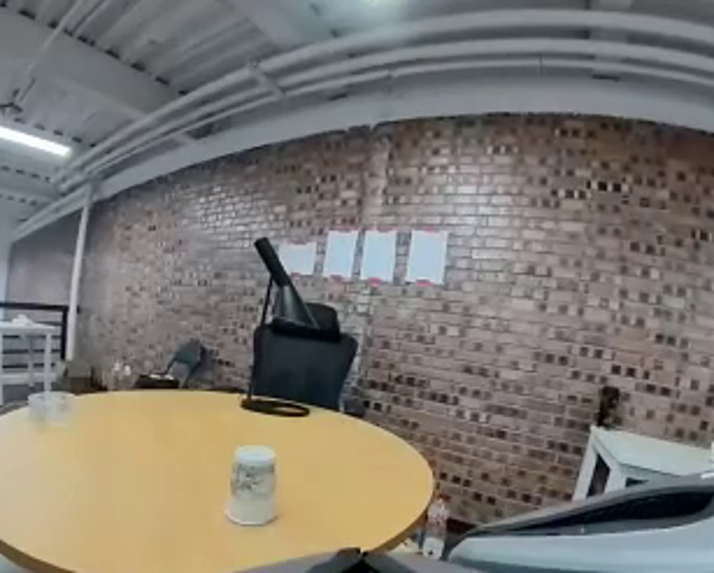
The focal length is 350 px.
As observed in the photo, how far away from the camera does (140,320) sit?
10.804 feet

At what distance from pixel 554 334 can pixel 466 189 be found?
3.078 ft

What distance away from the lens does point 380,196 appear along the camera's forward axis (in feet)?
7.380

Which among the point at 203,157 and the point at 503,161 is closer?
the point at 503,161

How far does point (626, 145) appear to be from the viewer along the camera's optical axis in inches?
65.69

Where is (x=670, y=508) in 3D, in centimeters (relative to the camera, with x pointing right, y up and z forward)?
(12.0, -7.5, 8.7)

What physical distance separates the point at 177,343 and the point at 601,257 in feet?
10.494

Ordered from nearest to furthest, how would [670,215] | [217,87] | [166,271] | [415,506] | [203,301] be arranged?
1. [415,506]
2. [670,215]
3. [217,87]
4. [203,301]
5. [166,271]

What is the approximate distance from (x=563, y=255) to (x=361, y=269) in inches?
45.23

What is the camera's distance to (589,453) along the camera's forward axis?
138.1cm

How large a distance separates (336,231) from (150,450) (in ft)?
6.287

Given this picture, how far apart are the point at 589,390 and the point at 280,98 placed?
268.8cm

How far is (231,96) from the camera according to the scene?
8.314ft

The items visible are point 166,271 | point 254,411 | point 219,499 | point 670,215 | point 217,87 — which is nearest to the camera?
point 219,499

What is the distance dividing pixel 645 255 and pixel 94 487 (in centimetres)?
221.7

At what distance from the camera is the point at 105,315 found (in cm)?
367.1

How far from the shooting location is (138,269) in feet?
11.319

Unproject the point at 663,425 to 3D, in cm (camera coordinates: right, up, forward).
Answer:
(152.6, -58.5, 130.2)

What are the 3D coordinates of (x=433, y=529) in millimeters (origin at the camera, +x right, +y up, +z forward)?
(351, -1061, 1283)

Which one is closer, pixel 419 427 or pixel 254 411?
pixel 254 411

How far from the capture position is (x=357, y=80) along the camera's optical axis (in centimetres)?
221.2

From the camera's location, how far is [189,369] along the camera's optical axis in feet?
8.388

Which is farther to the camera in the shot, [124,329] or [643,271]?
[124,329]
